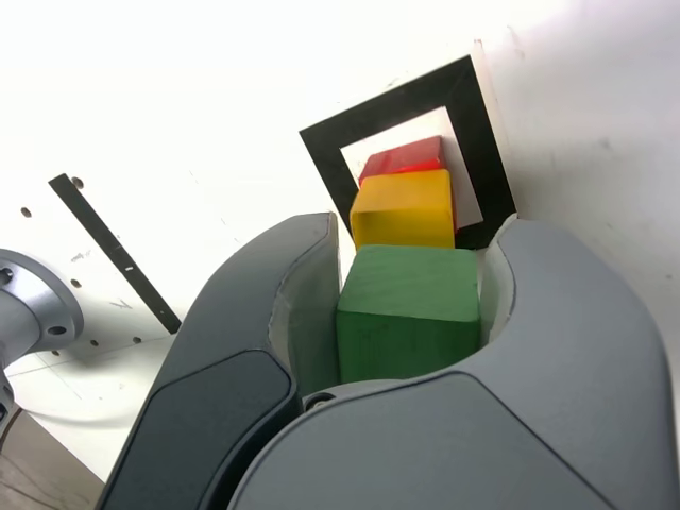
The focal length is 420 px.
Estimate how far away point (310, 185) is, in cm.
25.2
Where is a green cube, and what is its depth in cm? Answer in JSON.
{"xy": [407, 318], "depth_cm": 11.1}
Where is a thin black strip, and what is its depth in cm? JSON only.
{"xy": [86, 215], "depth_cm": 30.3}
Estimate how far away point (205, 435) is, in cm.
6.2
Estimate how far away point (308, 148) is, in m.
0.240
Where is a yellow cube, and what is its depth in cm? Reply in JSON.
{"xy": [405, 209], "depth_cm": 16.4}
